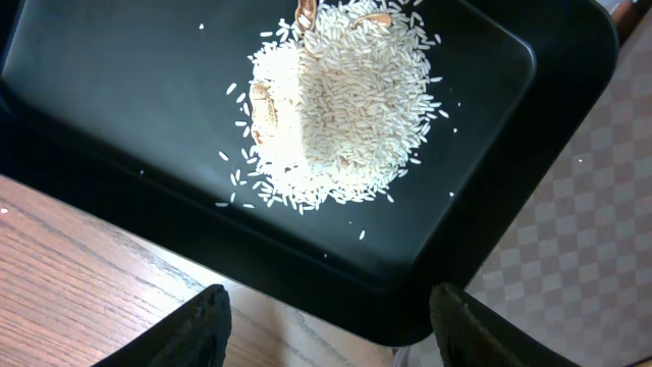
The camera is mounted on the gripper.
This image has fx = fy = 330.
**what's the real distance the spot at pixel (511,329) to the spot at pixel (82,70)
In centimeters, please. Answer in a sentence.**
I get 21.4 centimeters.

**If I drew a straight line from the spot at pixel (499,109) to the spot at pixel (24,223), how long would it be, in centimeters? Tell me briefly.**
Around 28.1 centimeters.

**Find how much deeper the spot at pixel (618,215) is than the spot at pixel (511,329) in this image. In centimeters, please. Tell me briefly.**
Something like 14.0 centimeters.

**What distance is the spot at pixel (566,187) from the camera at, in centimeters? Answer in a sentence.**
I'd say 19.9 centimeters.

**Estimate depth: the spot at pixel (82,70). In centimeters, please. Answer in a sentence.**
I'd say 17.0 centimeters.

